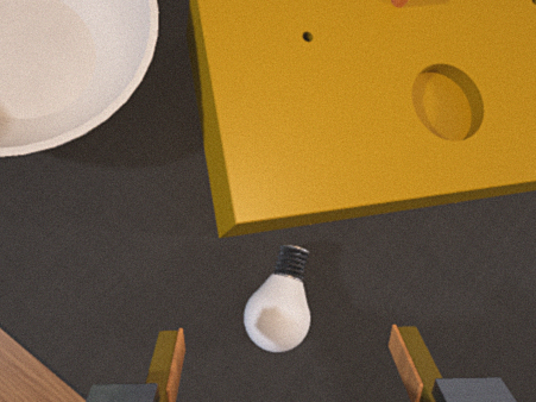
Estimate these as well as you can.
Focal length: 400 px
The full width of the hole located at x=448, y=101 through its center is 3.6 centimetres.
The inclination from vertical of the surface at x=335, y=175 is 90°.
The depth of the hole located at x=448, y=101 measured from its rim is 0.8 centimetres.
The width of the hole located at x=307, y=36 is 0.5 centimetres.
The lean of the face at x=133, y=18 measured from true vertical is 32°.
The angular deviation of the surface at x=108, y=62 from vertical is 50°.
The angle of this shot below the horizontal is 71°.
